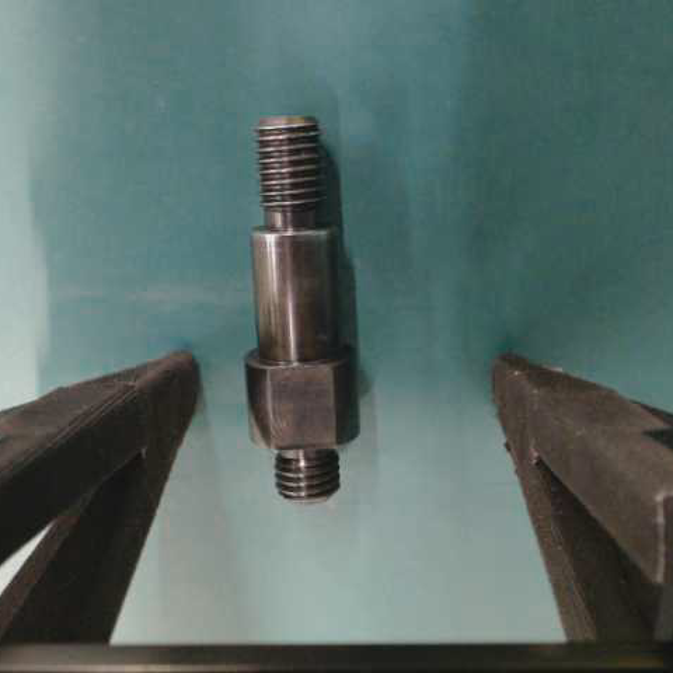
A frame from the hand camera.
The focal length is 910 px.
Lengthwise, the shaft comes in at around 0.065m.
